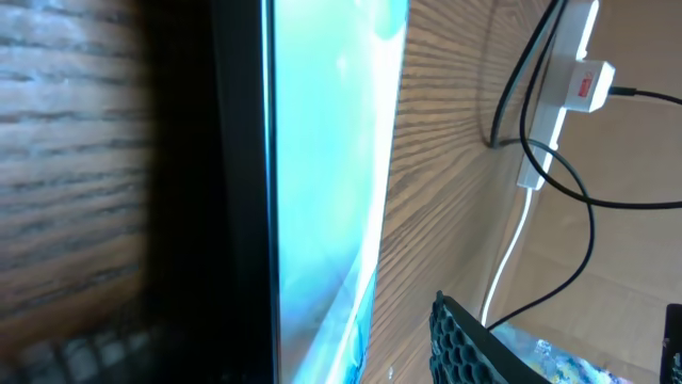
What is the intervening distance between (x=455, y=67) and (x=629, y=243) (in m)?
0.833

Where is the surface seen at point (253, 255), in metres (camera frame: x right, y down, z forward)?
(-0.017, 0.012, 0.067)

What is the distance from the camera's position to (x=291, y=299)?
3.02 inches

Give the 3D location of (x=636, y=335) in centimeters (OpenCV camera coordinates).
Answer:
(66.4, 32.2, 77.2)

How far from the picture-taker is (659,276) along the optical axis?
28.61 inches

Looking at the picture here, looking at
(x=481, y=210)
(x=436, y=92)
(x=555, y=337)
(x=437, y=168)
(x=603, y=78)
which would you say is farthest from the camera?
(x=555, y=337)

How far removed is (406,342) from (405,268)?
0.074 meters

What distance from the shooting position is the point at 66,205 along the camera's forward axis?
0.051m

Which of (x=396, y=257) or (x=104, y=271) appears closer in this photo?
(x=104, y=271)

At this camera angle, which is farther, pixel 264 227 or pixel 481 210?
pixel 481 210

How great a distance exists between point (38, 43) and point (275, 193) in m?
0.038

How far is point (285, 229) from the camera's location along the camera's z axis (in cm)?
6.9

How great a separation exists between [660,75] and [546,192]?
0.980 feet

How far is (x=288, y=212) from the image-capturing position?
0.068 metres

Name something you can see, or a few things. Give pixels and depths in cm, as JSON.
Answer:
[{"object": "socket", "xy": [571, 74], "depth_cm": 35.7}]

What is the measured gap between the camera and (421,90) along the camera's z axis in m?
0.137

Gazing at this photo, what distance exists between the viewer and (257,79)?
0.183 ft

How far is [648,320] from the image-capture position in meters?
0.755
